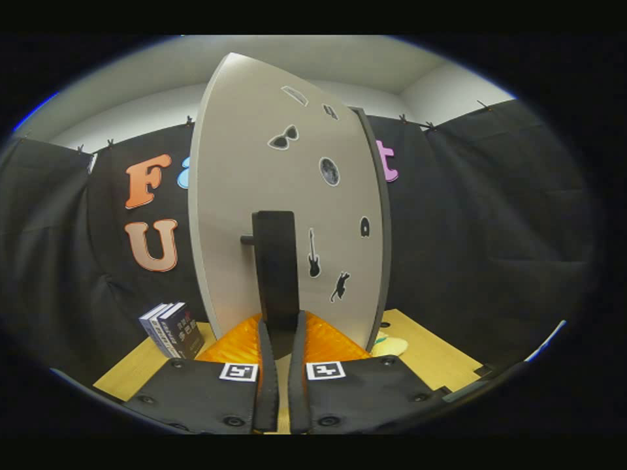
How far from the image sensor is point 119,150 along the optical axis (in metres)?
0.700

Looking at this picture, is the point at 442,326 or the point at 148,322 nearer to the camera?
the point at 148,322

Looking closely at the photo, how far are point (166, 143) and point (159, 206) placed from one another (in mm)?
361

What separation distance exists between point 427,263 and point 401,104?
50.95 inches

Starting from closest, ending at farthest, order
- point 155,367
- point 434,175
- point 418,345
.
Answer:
point 155,367
point 418,345
point 434,175

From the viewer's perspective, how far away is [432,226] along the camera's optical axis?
952mm

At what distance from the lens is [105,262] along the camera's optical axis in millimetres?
708

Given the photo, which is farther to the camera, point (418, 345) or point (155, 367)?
point (418, 345)

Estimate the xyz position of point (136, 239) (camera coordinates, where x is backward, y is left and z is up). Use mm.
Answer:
(-750, 823, -16)

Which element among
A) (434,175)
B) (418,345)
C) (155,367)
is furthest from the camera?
(434,175)

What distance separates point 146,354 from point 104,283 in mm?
558

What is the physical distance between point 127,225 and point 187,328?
2.189 feet

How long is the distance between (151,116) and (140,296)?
1.326 meters

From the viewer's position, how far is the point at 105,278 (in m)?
0.696

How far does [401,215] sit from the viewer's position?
3.108ft

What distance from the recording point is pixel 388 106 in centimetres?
119.1

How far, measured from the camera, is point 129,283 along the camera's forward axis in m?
0.757

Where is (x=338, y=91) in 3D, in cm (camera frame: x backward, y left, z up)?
(-115.4, -22.0, 113.6)

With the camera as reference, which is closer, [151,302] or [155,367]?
[155,367]

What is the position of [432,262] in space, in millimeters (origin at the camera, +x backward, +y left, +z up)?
(-961, -608, -151)

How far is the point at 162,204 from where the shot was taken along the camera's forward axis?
2.503 feet

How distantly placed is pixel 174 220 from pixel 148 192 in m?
0.218

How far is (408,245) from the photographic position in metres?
0.956
